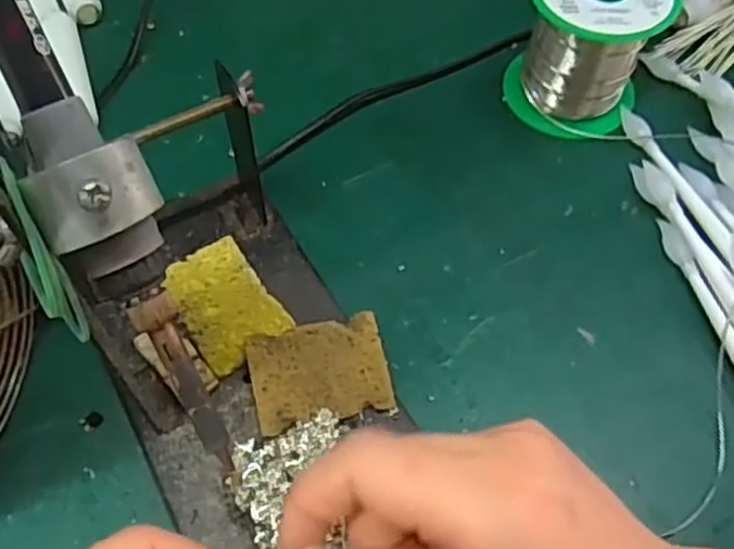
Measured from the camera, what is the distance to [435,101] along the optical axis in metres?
0.397

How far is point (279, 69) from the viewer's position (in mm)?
407

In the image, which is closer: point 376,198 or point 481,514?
point 481,514

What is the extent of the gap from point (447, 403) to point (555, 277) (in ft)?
0.269

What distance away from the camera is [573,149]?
380 millimetres

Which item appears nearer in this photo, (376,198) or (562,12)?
(562,12)

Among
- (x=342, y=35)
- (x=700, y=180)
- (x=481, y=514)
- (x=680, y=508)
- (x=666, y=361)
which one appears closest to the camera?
(x=481, y=514)

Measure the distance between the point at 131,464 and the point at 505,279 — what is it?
18.5cm

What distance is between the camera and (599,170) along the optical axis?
1.230 feet

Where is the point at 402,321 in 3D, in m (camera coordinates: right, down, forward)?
(0.016, 0.021, 0.331)

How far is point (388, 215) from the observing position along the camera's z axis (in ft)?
1.179

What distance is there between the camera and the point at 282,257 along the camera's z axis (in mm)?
334

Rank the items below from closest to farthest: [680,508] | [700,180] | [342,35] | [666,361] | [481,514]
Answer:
1. [481,514]
2. [680,508]
3. [666,361]
4. [700,180]
5. [342,35]

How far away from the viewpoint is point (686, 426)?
0.313m

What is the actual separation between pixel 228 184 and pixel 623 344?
7.77 inches

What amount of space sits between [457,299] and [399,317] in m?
0.029

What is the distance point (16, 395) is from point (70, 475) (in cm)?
4.3

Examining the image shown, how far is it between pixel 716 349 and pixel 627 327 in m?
0.036

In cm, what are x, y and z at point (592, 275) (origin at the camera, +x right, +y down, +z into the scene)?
(10.4, 0.0, 34.6)

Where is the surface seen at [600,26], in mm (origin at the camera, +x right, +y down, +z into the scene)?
(104, -111, 331)

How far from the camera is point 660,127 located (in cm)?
38.9

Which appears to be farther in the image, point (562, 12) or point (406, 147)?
point (406, 147)

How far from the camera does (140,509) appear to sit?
0.289 meters
